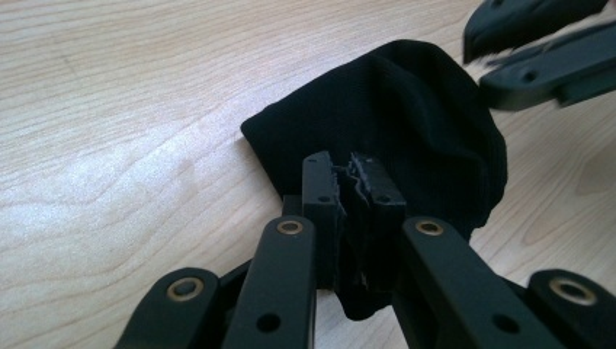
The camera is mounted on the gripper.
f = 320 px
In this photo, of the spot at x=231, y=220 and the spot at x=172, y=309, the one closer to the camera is the spot at x=172, y=309.
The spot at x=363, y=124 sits 4.1 inches from the camera.
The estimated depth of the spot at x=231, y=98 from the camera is 5.2 inches.
